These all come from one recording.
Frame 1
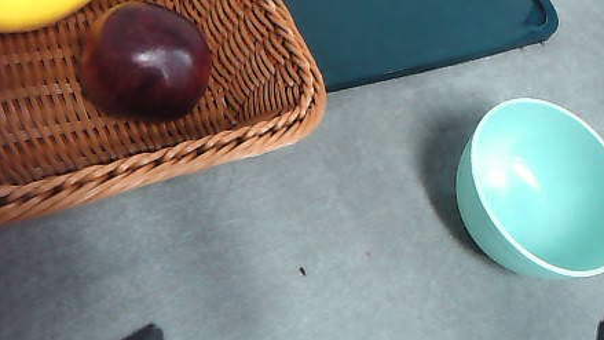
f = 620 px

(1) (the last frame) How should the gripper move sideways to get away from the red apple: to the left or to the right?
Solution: right
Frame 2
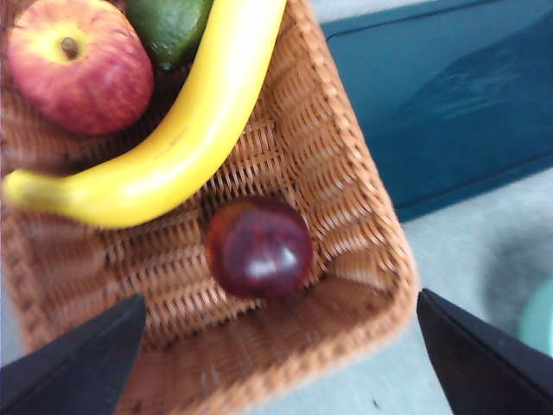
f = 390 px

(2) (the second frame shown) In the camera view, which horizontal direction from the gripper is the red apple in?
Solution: left
